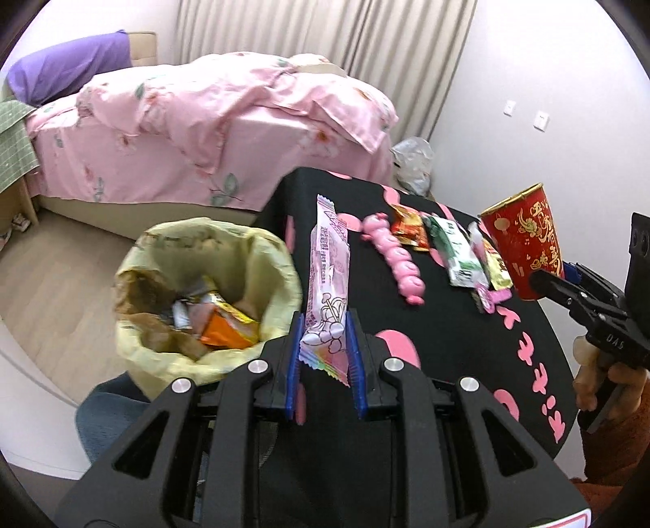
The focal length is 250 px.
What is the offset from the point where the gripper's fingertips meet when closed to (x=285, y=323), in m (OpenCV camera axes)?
(-0.036, 0.028, 0.108)

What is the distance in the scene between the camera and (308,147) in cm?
53.6

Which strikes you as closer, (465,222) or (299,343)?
(299,343)

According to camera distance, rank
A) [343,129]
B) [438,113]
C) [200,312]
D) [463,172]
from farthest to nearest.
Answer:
[438,113]
[463,172]
[343,129]
[200,312]

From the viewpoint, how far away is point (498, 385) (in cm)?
22.8

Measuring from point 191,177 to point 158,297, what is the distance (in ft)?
1.50

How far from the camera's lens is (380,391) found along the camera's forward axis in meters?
0.07

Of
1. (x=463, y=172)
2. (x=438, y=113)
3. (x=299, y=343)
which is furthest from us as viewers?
(x=438, y=113)

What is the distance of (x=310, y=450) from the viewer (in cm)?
16.0

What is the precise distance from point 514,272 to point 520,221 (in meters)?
0.04

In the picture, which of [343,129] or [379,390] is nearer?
[379,390]

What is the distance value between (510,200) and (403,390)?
0.528 ft

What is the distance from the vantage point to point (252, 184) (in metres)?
0.61

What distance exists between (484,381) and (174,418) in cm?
31.4

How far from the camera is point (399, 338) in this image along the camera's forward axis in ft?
0.80

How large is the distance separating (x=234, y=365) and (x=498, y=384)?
1.012 ft

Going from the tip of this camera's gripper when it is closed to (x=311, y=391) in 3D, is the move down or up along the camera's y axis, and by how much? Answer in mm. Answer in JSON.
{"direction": "down", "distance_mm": 79}

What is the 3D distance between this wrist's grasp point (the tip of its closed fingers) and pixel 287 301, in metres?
0.14

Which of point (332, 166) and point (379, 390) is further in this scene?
point (332, 166)

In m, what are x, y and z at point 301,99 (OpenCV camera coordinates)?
(-0.048, -0.372, 0.494)

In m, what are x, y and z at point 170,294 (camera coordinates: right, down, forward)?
(-0.205, 0.047, 0.292)

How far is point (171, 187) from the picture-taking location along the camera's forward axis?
626 mm

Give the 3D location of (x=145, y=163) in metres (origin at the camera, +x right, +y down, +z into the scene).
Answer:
(-0.533, -0.292, 0.573)

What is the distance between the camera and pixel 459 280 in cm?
32.8

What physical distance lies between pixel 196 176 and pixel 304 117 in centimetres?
33.1

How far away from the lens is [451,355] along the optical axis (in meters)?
0.24

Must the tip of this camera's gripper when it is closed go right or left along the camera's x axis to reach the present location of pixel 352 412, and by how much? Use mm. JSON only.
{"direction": "right", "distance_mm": 25}
